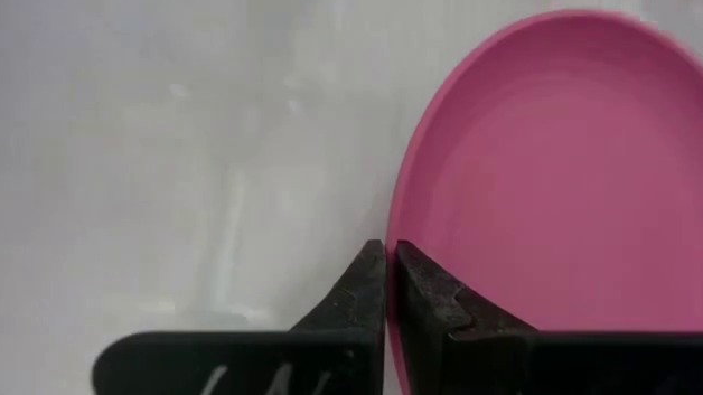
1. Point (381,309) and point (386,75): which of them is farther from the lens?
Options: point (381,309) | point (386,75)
point (386,75)
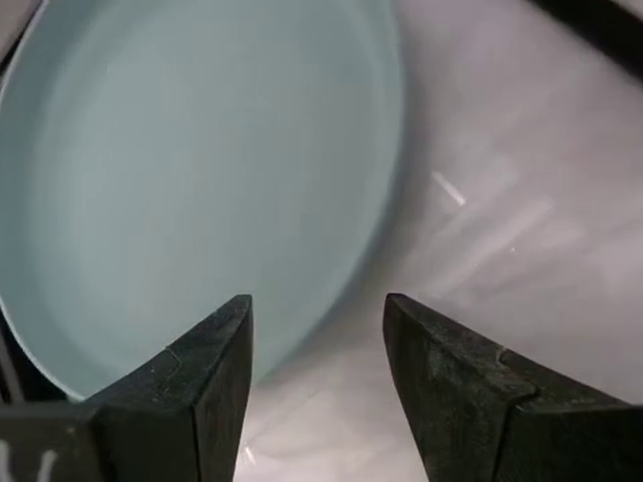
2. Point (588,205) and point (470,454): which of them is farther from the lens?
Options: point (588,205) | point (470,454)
point (588,205)
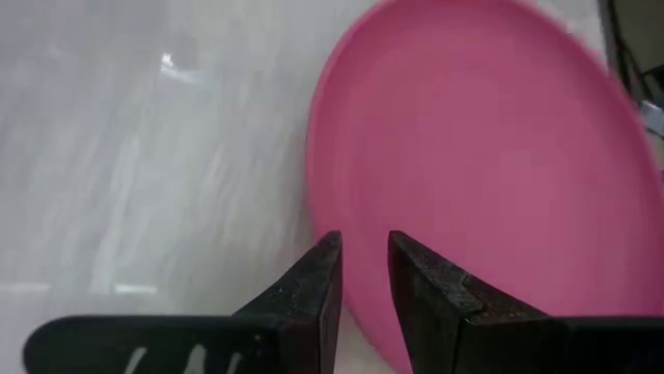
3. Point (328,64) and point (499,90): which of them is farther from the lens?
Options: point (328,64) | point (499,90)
point (499,90)
